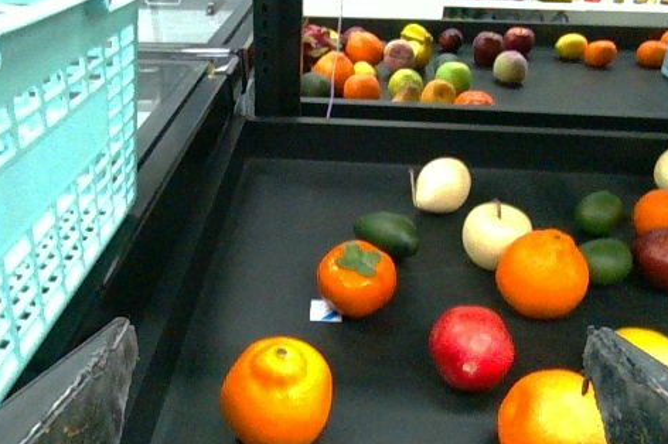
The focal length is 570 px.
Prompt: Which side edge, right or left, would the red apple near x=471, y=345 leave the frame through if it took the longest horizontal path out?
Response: left

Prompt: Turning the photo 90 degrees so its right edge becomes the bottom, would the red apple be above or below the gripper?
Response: below

